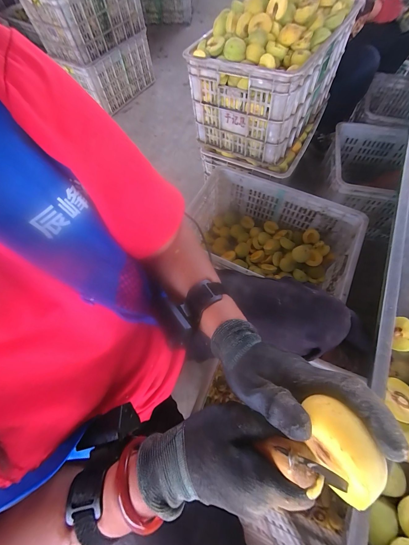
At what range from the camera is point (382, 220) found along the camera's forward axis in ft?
2.855

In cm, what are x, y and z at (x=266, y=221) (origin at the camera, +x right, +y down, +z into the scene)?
(25.5, -21.2, 94.1)

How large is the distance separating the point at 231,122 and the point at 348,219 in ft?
1.619

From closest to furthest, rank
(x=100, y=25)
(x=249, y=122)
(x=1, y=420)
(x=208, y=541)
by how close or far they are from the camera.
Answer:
(x=1, y=420) → (x=208, y=541) → (x=249, y=122) → (x=100, y=25)

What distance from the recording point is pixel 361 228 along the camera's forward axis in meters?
0.690

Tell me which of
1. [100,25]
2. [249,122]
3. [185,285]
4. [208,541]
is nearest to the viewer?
[185,285]

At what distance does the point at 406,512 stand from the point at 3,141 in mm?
601

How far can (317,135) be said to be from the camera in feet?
3.541

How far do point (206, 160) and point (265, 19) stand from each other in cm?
44.1

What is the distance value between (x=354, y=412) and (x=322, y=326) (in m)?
0.236

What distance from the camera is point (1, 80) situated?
0.403ft

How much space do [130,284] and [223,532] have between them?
1.273 ft

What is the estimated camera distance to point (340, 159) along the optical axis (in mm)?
1017

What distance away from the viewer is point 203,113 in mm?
775

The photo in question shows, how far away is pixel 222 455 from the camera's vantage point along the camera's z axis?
18.9 cm

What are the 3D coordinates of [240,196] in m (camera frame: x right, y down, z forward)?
(0.143, -0.305, 0.903)

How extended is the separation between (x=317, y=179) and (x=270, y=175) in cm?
48.5

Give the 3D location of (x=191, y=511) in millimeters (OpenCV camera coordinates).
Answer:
(-19, 350, 362)

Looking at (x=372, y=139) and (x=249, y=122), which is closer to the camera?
(x=249, y=122)

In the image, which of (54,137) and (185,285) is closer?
(54,137)

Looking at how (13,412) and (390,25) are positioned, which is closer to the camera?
(13,412)

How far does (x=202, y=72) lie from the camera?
0.660 metres

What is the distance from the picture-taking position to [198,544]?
0.342 meters
